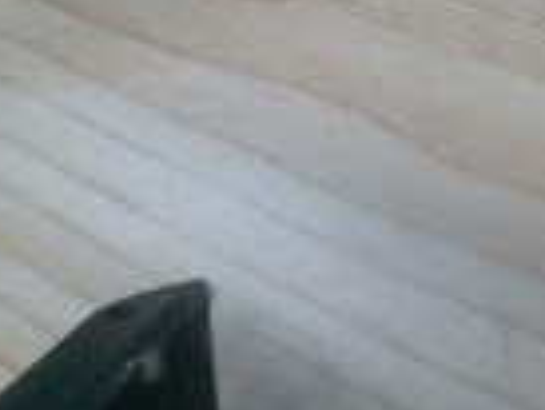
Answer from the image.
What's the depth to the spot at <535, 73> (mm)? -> 167 mm
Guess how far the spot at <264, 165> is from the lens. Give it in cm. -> 16.6 cm
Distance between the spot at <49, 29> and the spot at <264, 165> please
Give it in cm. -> 6.1 cm
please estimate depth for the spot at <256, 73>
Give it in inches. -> 7.1 in
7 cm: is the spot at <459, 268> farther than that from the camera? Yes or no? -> Yes
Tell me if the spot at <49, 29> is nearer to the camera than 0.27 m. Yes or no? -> Yes
